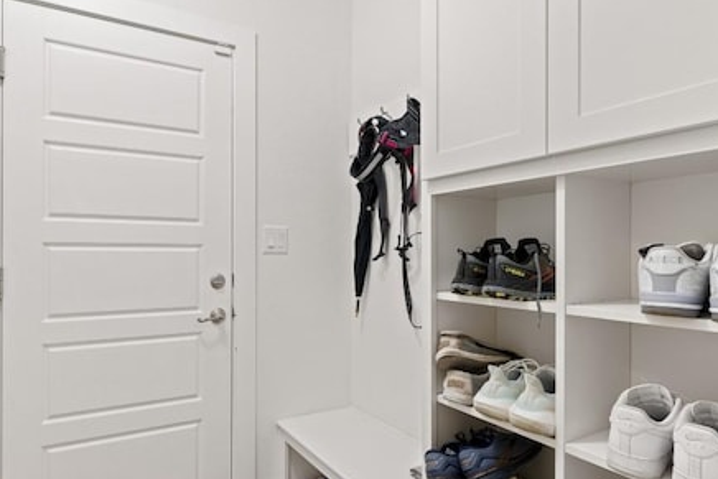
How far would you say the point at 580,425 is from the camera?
1.19m

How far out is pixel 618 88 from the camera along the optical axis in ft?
3.60

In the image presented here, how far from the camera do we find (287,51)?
7.36 ft

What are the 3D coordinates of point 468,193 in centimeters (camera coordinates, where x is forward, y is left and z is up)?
(155, -33, 14)

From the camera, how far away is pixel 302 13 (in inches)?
90.7

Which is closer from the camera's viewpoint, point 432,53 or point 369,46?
point 432,53

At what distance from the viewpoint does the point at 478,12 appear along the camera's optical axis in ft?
4.57

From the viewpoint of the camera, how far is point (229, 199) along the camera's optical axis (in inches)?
80.0

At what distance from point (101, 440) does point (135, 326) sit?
17.4 inches

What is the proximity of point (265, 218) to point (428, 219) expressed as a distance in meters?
0.87

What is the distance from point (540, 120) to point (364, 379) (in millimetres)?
1491

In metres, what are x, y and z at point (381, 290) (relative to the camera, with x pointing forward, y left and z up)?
(2.23, -0.09, -0.24)

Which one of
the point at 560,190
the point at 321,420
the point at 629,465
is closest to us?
the point at 629,465

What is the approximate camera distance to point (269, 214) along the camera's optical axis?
2150 mm

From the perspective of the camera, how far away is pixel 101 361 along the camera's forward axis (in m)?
1.72

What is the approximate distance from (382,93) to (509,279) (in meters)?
1.23

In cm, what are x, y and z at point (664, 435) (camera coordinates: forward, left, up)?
(101, -59, -39)

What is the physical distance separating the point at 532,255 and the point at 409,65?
3.61 feet

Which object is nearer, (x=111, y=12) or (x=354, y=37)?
(x=111, y=12)

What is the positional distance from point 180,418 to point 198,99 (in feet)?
4.31

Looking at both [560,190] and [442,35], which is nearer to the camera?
[560,190]

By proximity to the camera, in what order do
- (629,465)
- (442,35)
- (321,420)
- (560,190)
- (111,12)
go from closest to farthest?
1. (629,465)
2. (560,190)
3. (442,35)
4. (111,12)
5. (321,420)

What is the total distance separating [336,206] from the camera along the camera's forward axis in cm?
237
